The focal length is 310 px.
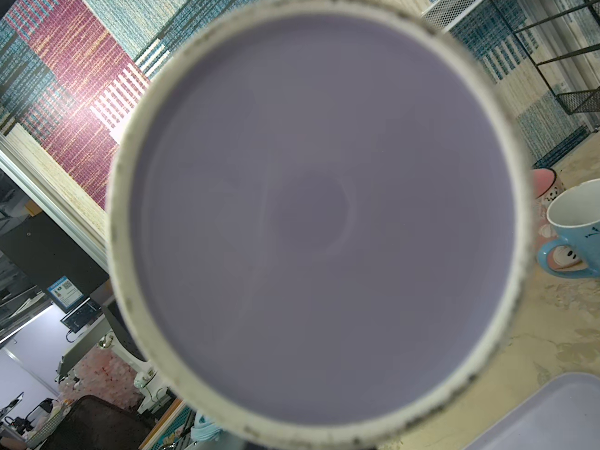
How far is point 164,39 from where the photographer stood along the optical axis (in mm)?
629

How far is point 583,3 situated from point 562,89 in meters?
0.170

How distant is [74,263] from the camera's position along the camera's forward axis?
0.811 metres

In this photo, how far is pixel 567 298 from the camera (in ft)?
1.340

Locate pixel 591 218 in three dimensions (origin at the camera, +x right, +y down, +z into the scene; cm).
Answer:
(38.0, -0.9, 39.7)

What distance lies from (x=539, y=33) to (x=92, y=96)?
3.086 ft

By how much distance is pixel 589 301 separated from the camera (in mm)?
386

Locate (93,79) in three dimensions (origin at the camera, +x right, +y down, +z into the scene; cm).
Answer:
(-43.0, -28.6, 64.9)

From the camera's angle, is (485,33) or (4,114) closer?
(485,33)

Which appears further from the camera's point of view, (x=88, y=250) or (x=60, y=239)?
(x=60, y=239)

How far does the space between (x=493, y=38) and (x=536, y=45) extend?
0.094 meters

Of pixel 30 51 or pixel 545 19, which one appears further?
pixel 30 51

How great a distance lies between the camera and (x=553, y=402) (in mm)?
337

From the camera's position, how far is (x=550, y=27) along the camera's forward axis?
598 millimetres

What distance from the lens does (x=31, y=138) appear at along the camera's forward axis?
2.236 feet

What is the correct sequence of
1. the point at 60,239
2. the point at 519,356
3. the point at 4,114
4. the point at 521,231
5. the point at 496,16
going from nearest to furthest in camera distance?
the point at 521,231, the point at 519,356, the point at 496,16, the point at 4,114, the point at 60,239

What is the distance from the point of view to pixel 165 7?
2.013ft

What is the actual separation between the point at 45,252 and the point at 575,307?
1060mm

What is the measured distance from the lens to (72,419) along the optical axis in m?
1.728

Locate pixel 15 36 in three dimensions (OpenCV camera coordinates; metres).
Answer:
(-0.573, -0.357, 0.628)

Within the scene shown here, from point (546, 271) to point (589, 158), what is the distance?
288 millimetres

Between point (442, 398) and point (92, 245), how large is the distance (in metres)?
0.835

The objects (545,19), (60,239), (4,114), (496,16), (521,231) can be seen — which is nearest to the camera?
(521,231)
